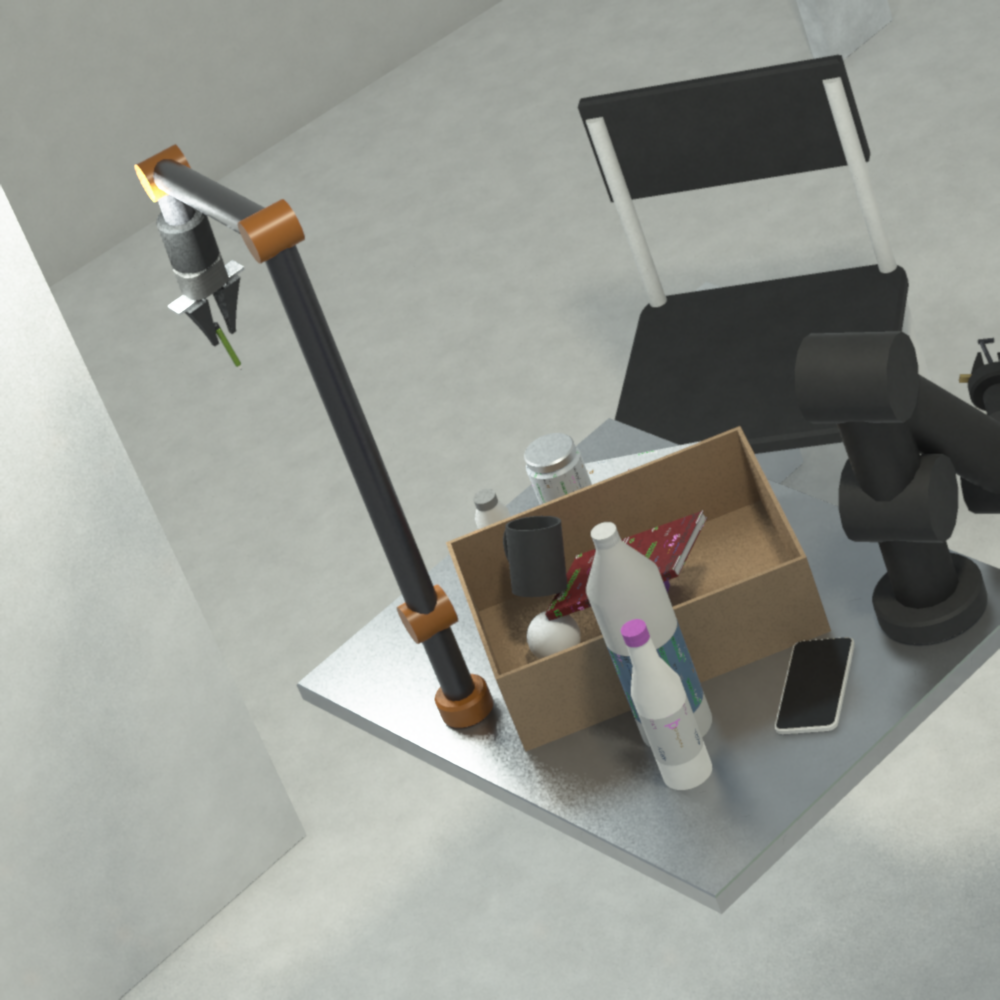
Query: The phone @ <815, 685> is how far from the ball @ <552, 635>? No need to be exact. Answer in a sentence.
Result: They're about 35 centimetres apart.
Query: How far into the scene is the ball @ <552, 635>, counting from the camera? No need to be exact. Tell me briefly.
Result: 441 centimetres or so.
Query: Need the closer of point <301, 195> and the bottle @ <665, 712> to the camera. Answer in a sentence.
Result: That's the bottle @ <665, 712>.
Query: In this image, is the mug @ <535, 556> over 800 centimetres away from the camera? Return a boolean.
Result: False
Query: How much distance separates the camera from point <203, 210>? No need to be exact. Tell me briefly.
Result: 422 centimetres.
Query: What distance separates point <634, 671> from the camera? No need to be exact. Tell me briefly.
Result: Somewhere near 412 centimetres.
